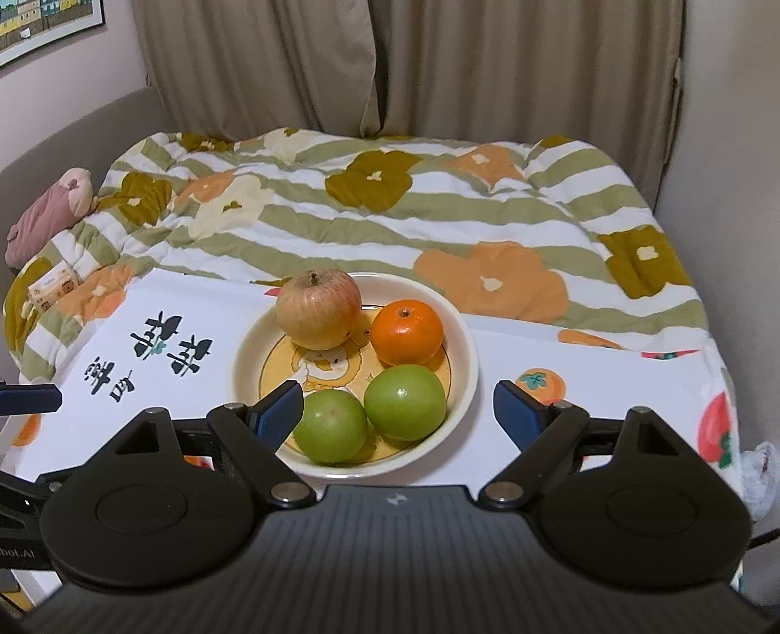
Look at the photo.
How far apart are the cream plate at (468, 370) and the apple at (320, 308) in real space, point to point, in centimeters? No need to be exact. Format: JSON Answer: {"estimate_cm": 12}
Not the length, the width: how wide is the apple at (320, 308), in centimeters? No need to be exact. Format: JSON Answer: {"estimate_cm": 7}
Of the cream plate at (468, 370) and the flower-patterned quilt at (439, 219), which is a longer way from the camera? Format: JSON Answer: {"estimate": "flower-patterned quilt"}
